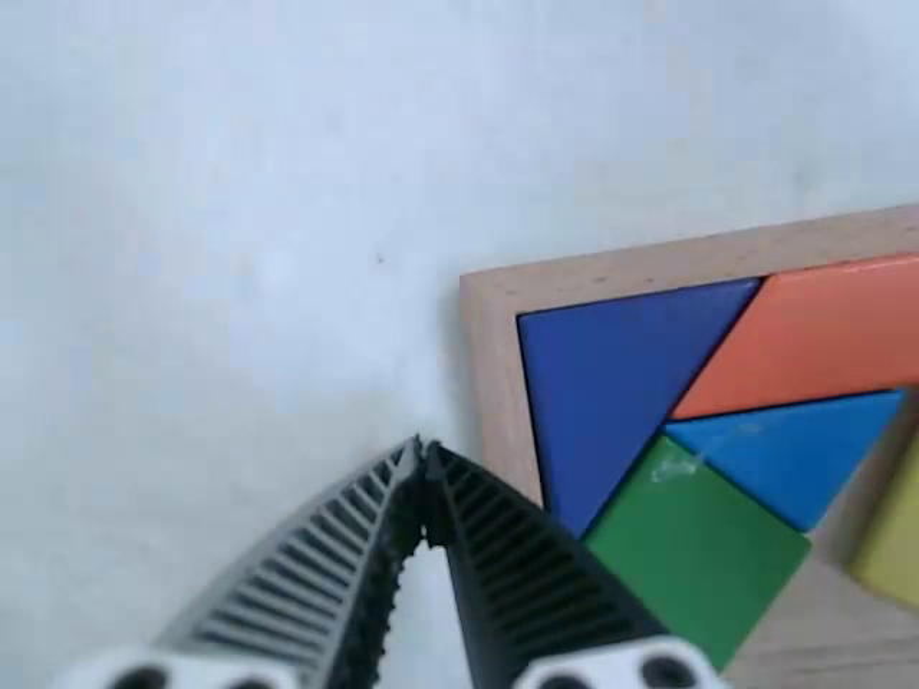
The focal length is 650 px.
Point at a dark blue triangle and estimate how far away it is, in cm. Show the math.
Position in the image: (619, 378)
Edge pixels: (534, 312), (669, 409)
Apparent size = √((669 − 534)² + (409 − 312)²) = 166 px
Real size ≈ 3.4 cm
Depth = focal length × real size ÷ apparent size = 650 × 3.4 ÷ 166 = 13.3 cm
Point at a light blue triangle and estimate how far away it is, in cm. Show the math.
Position in the image: (797, 448)
Edge pixels: (783, 408), (800, 529)
Apparent size = √((800 − 783)² + (529 − 408)²) = 122 px
Real size ≈ 2.5 cm
Depth = focal length × real size ÷ apparent size = 650 × 2.5 ÷ 122 = 13.3 cm
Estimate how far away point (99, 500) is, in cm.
14.4
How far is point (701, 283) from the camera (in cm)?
13.5
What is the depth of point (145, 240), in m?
0.15
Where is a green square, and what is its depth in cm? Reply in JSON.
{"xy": [701, 550], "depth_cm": 13.3}
